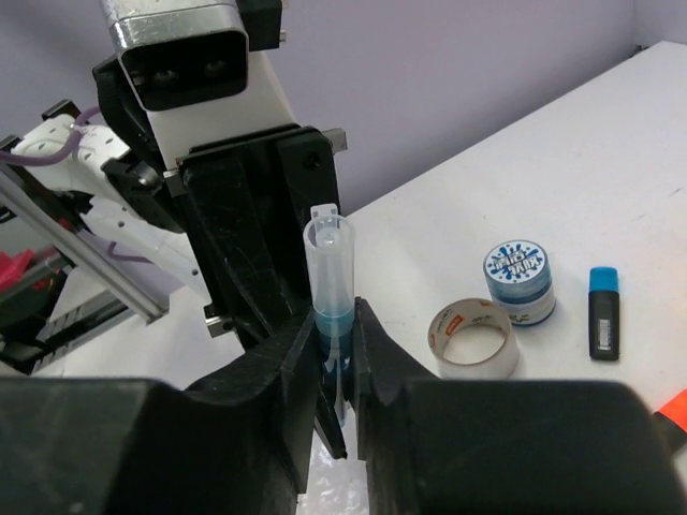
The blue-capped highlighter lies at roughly forty-two centimetres from the camera.
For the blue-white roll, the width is six centimetres.
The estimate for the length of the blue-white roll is nine centimetres.
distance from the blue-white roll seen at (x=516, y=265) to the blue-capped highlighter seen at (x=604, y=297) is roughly nine centimetres
